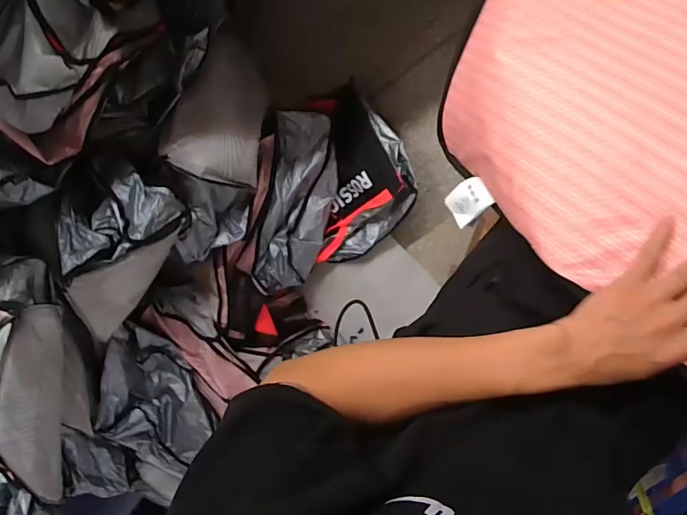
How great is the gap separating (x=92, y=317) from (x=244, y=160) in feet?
1.514

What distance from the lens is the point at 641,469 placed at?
1.277ft

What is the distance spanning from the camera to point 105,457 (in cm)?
88.5

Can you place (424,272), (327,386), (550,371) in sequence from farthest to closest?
(424,272) > (327,386) > (550,371)

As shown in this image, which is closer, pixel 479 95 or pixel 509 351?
pixel 509 351

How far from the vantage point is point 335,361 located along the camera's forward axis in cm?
37.5

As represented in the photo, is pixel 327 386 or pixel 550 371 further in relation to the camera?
pixel 327 386

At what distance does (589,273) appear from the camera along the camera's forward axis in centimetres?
34.7

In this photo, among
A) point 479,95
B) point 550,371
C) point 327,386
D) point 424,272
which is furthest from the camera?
point 424,272

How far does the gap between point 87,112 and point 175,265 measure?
451mm

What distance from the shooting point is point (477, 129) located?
44.5 cm

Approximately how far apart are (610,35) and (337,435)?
0.430 meters

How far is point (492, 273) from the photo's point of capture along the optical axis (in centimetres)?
44.2

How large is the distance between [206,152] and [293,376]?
619 mm

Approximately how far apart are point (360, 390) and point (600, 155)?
301mm

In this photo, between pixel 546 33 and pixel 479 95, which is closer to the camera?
pixel 546 33

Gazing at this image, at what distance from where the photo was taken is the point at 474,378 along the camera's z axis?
1.101 ft

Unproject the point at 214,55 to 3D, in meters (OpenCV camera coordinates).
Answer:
(-0.303, -0.419, 0.873)

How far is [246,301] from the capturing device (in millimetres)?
1101

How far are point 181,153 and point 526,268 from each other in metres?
0.706

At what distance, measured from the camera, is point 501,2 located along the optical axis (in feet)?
1.354

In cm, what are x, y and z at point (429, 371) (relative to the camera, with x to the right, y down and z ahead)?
(6.6, 9.3, 34.8)

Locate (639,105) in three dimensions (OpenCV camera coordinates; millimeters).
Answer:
(267, -138, 323)
